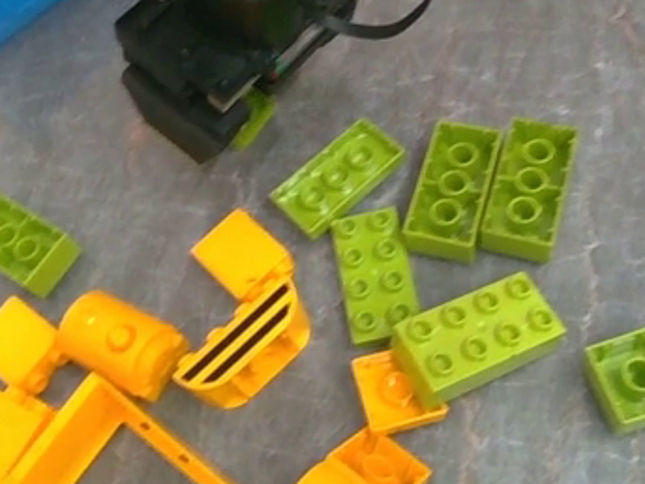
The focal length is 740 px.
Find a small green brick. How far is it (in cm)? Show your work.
Pixel: (492, 331)
Edge pixels: (403, 370), (547, 307)
Apparent span = sqrt((547 - 403)**2 + (370 - 307)**2) = 157 px
Physical span ~ 6.5 cm
Depth = focal length * physical span / apparent span = 740 * 6.5 / 157 = 30.6 cm
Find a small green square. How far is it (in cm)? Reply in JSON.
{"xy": [642, 381], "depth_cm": 29.0}
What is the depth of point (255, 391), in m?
0.328
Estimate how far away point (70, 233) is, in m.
0.394
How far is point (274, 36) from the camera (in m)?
0.308
